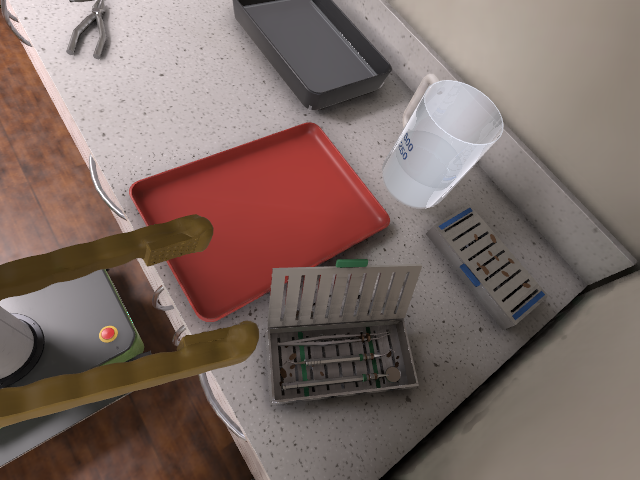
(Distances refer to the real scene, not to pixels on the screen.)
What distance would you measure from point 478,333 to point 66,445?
1.23 meters

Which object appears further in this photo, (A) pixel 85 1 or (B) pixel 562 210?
(A) pixel 85 1

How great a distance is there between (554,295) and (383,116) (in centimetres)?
44.3

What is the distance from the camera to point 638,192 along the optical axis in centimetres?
57.6

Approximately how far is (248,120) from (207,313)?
0.35 meters

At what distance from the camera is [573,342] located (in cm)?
51.0

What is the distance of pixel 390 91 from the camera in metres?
0.80

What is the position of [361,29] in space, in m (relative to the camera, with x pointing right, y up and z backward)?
(0.091, 0.463, -0.859)

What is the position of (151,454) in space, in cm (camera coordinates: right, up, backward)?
(-51.4, -65.4, -119.0)

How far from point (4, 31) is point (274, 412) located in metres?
2.25

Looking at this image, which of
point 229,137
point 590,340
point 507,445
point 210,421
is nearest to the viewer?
point 507,445

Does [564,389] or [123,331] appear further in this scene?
[123,331]

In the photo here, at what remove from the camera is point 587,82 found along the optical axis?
22.43 inches

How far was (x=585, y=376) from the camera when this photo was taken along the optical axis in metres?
0.40

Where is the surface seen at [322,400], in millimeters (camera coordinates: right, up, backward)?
(3, -203, -493)

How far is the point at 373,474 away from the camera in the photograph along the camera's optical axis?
46.8cm

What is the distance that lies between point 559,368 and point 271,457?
35.3cm

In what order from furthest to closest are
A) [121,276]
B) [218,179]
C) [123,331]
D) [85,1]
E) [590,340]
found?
1. [121,276]
2. [123,331]
3. [85,1]
4. [218,179]
5. [590,340]

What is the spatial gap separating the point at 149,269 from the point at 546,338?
0.89 m

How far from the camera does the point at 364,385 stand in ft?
1.68

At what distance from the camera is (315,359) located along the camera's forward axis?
0.50 meters

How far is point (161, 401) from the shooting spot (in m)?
1.26

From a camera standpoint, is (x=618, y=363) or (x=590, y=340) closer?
(x=618, y=363)
